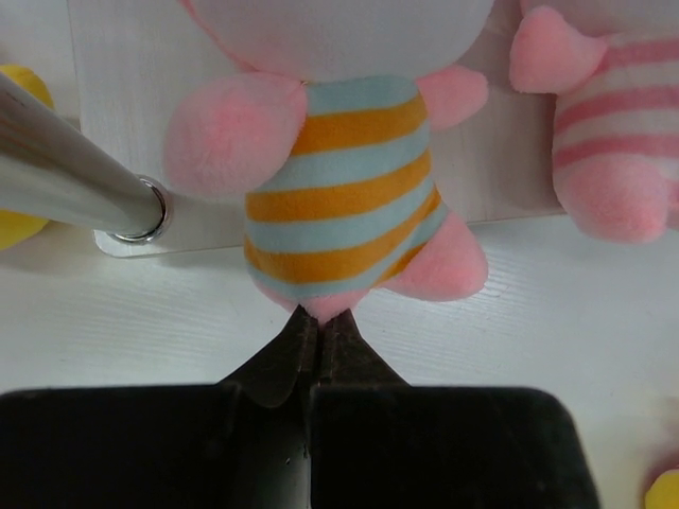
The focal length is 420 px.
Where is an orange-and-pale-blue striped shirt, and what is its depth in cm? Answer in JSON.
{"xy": [352, 206], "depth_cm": 11.8}
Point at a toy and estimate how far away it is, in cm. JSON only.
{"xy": [316, 133], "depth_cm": 10.9}
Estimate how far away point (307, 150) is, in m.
0.11
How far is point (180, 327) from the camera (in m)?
0.25
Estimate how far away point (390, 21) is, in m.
0.10
